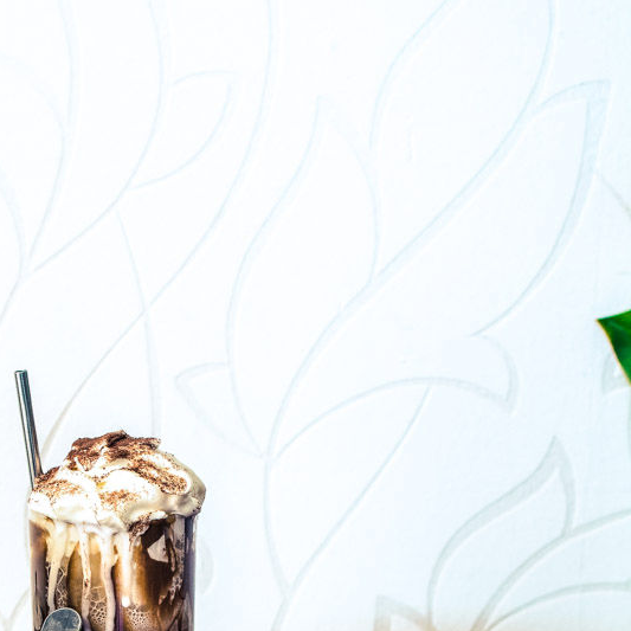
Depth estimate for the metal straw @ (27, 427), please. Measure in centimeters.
About 69.4 cm.
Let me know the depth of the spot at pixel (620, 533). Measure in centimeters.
About 90.5 cm.
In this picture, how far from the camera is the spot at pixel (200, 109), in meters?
About 0.839 m.
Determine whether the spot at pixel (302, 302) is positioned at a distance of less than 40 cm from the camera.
No.
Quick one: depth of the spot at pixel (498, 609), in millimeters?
About 911 mm.
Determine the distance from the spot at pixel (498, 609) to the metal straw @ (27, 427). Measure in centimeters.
About 31.2 cm.
